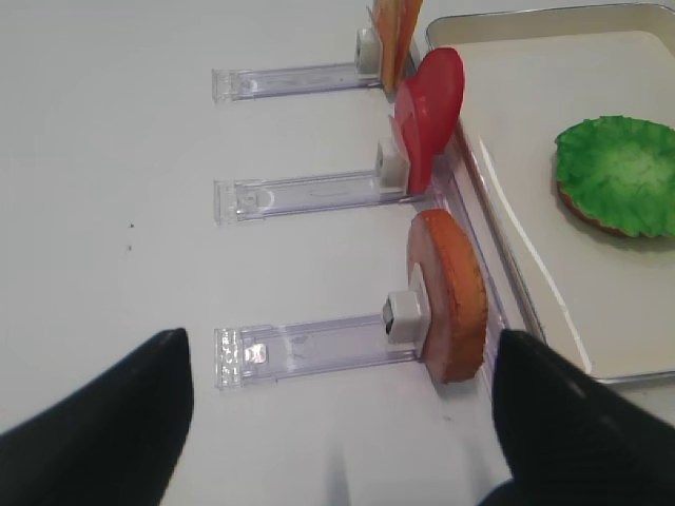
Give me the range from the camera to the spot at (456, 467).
About 28.7 cm
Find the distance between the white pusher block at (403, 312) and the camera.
About 29.4 cm
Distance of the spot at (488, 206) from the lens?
About 38.1 cm
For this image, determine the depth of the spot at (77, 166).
About 41.9 cm
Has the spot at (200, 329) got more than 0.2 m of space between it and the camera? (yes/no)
Yes
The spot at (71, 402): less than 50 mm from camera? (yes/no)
No
